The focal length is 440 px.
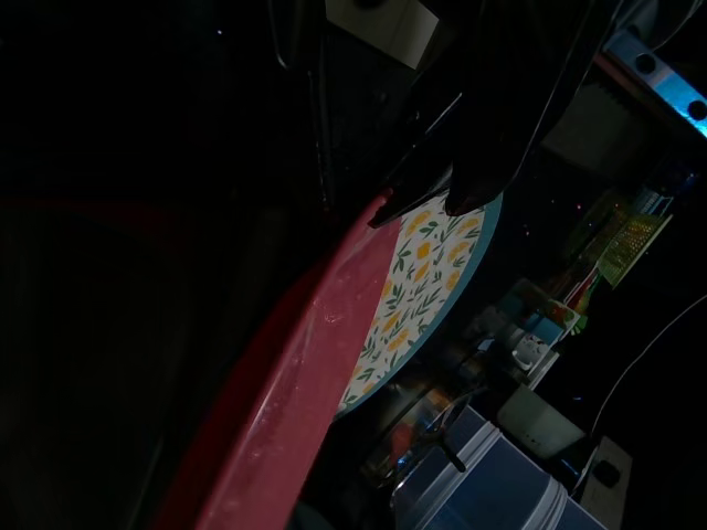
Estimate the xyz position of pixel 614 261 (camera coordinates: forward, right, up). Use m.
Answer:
(0.571, 0.344, 0.014)

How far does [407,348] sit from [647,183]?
431 millimetres

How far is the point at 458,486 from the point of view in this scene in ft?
1.682

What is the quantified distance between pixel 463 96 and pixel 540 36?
1.8 centimetres

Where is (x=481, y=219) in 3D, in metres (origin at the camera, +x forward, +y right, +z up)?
(0.322, 0.094, 0.039)

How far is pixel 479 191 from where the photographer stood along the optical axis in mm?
89

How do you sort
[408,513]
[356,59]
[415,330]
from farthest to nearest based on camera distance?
[408,513]
[415,330]
[356,59]

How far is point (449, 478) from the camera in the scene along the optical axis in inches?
19.59

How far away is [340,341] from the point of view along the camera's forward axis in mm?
119

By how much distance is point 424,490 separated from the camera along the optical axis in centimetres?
49.3

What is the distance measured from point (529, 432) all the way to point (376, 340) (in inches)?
16.52

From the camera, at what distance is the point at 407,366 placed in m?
0.464

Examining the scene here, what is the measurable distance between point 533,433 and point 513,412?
0.038 m

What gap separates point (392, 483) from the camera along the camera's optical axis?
469mm

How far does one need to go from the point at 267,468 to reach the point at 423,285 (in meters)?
0.238

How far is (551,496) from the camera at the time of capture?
50.3 cm

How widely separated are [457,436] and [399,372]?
0.139m

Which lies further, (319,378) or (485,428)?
(485,428)

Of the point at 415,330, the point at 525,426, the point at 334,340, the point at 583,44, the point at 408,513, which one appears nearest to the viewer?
the point at 583,44

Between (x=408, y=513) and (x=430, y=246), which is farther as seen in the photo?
(x=408, y=513)

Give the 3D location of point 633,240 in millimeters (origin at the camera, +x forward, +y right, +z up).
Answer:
(549, 356, 40)

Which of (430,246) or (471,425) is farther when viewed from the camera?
(471,425)

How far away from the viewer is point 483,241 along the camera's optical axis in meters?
0.352
